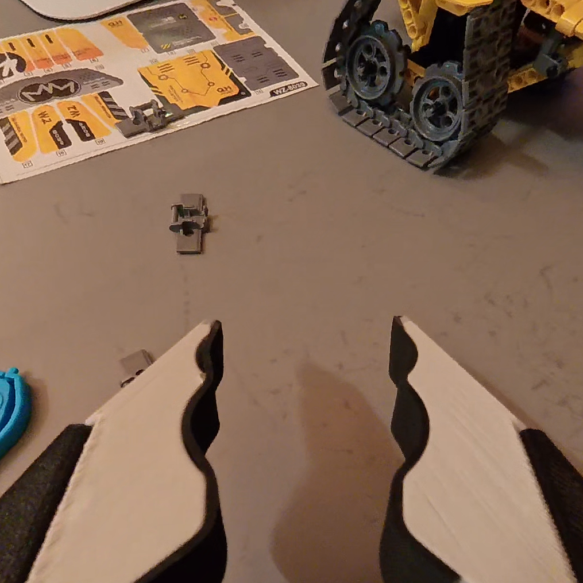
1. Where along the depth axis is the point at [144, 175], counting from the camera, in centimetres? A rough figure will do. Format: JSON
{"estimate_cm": 26}
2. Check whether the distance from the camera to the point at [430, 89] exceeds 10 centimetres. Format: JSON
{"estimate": true}
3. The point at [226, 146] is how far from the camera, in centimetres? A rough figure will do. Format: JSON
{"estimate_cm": 28}
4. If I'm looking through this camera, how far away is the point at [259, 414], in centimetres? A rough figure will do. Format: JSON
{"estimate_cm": 18}
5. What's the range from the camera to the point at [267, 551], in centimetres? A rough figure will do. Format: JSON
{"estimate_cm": 15}
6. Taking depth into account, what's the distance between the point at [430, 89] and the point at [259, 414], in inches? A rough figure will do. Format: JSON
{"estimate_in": 8}
